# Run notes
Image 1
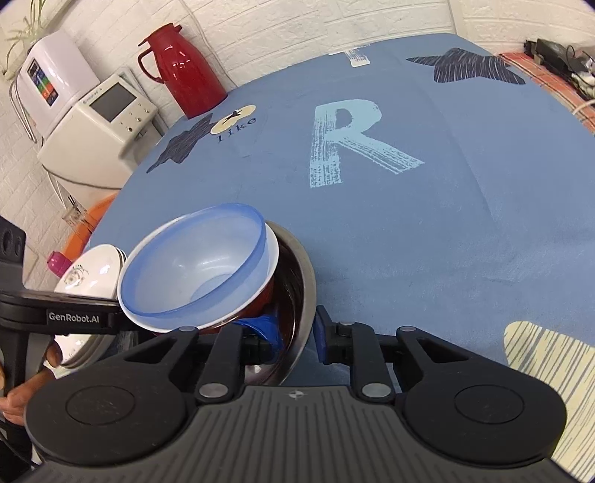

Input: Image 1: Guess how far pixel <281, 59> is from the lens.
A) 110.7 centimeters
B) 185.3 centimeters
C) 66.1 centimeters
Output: C
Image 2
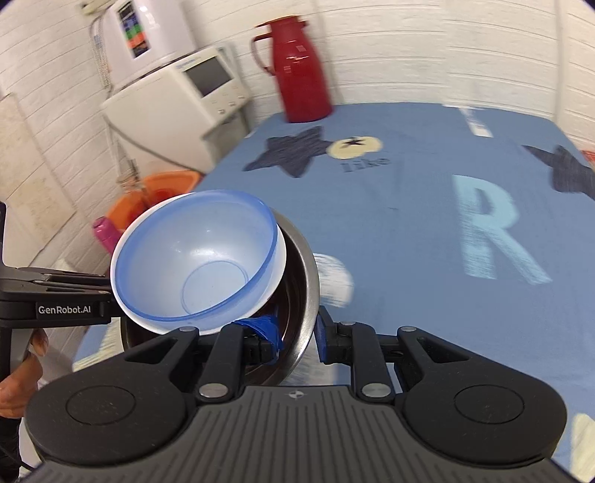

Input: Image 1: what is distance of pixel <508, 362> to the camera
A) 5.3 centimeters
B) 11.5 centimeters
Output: B
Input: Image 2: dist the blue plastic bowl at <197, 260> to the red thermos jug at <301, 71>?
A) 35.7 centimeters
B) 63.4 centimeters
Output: B
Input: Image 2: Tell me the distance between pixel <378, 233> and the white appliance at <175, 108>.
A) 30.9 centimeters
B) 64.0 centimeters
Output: B
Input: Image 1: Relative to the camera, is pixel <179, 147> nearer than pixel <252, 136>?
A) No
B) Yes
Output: A
